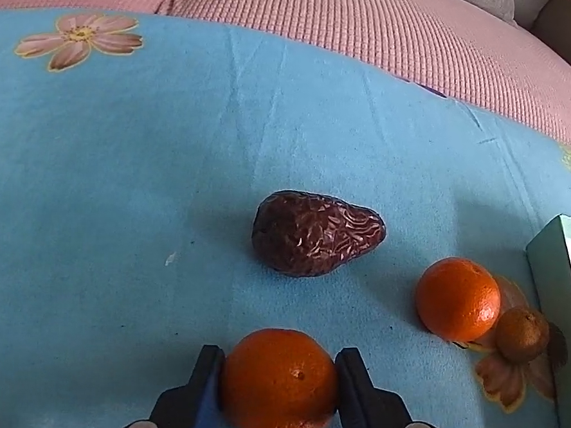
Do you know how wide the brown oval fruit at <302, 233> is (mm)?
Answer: About 30 mm.
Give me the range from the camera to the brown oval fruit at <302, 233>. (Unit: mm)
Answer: About 135 mm.
